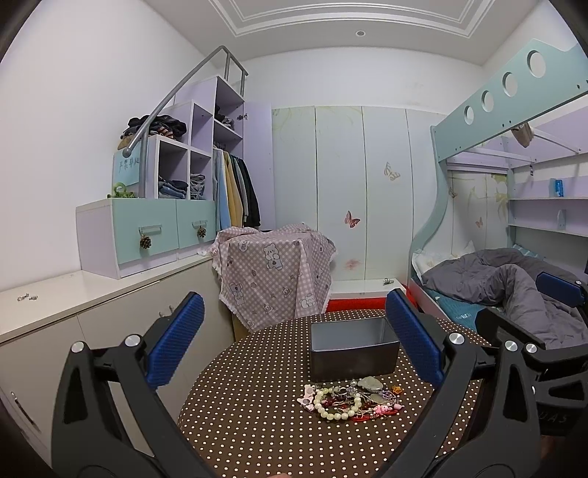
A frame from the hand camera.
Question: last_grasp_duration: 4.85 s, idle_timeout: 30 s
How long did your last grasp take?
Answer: My last grasp took 4.85 seconds.

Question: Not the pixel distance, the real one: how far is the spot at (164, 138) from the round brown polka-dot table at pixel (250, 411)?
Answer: Around 106.1 centimeters, point to point.

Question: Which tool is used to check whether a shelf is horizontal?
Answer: A spirit level

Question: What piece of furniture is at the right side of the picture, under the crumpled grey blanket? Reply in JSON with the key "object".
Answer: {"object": "bed"}

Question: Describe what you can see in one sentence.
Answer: A gripper with blue pads reaches toward a polka-dot table holding an open dark box and a pile of jewellery, in a bedroom with pastel cabinets, hanging clothes and a bed.

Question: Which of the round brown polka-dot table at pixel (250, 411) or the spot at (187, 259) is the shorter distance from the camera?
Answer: The round brown polka-dot table at pixel (250, 411), it seems.

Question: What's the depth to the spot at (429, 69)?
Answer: Close to 150.0 centimeters.

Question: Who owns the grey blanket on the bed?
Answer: I can't tell from the photo who owns the blanket.

